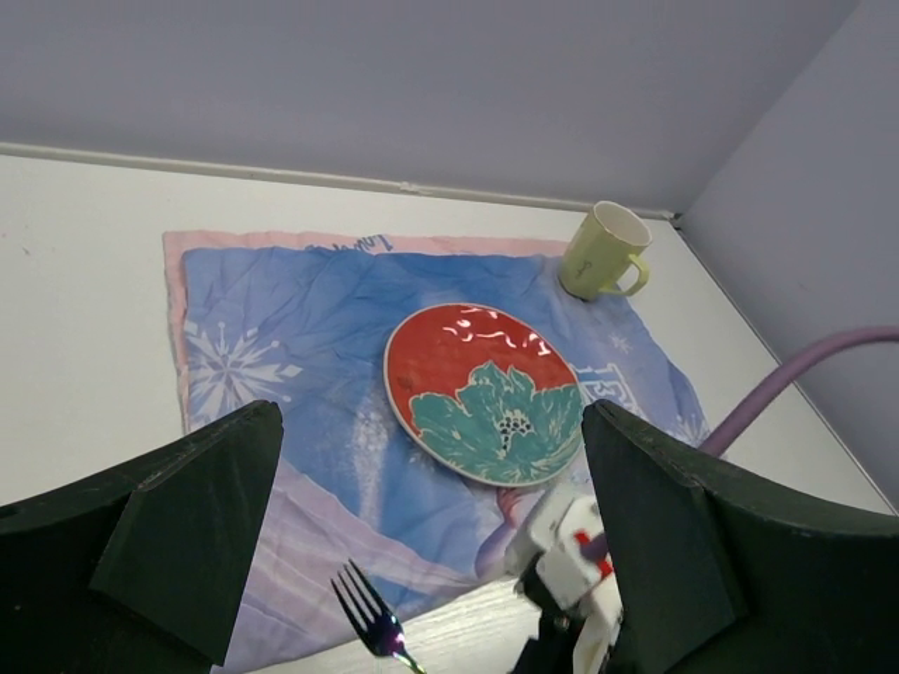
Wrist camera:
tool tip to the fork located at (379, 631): 0.307m
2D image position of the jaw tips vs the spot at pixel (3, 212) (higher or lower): lower
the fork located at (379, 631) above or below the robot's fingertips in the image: below
